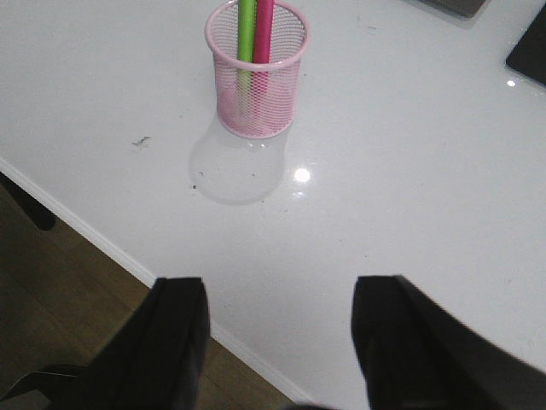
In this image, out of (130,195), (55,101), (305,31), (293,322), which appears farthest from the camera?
(55,101)

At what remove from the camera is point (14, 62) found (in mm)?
459

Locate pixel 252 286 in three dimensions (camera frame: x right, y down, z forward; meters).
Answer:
(-0.014, 0.076, 0.349)

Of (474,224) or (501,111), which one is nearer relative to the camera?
(474,224)

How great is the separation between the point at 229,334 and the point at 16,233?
1.075m

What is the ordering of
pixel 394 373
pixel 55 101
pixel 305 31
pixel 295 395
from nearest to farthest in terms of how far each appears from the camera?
pixel 394 373 < pixel 295 395 < pixel 305 31 < pixel 55 101

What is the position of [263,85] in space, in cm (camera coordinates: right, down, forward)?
(-0.6, -9.3, 36.0)

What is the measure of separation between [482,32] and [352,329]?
1.744 ft

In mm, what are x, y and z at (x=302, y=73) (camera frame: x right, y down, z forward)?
(36, -136, 473)

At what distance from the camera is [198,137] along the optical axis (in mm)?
421

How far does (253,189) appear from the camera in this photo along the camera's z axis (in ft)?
1.298

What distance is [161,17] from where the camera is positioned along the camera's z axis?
1.664ft

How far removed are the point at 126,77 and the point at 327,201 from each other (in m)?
0.255

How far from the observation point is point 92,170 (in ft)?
1.302

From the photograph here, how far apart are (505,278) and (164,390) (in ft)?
1.197

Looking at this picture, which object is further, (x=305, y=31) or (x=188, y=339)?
(x=305, y=31)

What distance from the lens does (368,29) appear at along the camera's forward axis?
0.516 metres

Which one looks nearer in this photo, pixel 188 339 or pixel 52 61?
pixel 188 339

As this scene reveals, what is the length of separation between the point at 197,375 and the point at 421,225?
1.074 feet

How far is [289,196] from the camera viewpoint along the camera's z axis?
15.51 inches

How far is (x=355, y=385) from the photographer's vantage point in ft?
1.037

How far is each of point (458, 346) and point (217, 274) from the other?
0.286 m

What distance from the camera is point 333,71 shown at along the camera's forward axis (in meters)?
0.478
